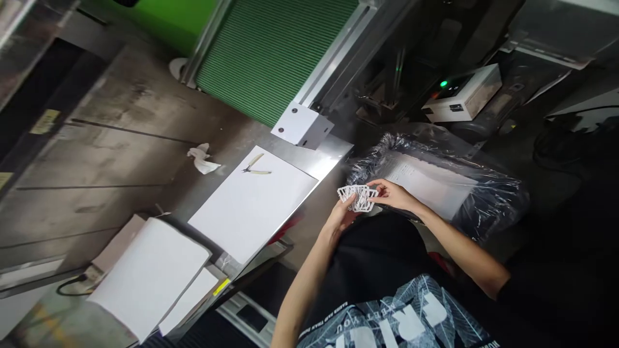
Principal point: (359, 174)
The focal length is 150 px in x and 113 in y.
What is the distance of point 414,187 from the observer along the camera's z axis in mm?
785

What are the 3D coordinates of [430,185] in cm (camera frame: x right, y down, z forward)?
(35.6, 7.6, 77.0)

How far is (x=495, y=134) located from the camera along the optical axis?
0.750 meters

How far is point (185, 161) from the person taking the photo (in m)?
0.647

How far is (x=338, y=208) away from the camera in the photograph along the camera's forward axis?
1.314 ft

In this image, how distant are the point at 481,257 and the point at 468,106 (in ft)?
2.352

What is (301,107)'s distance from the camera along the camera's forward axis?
31.5 centimetres

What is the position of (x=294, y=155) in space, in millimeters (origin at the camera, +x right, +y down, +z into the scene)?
(-236, -88, 553)

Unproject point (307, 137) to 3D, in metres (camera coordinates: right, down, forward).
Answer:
(-0.114, -0.105, 0.335)

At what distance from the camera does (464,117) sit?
68.6cm

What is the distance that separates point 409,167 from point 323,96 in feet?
1.915

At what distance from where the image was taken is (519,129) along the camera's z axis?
1.122 metres

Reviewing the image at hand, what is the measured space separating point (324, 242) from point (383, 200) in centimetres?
19.4

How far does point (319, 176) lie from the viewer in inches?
21.54

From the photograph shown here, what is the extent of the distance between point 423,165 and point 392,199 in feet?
1.580

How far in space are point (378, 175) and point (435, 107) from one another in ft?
1.714

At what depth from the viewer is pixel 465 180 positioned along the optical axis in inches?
29.67

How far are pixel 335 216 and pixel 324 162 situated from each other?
25.4 cm
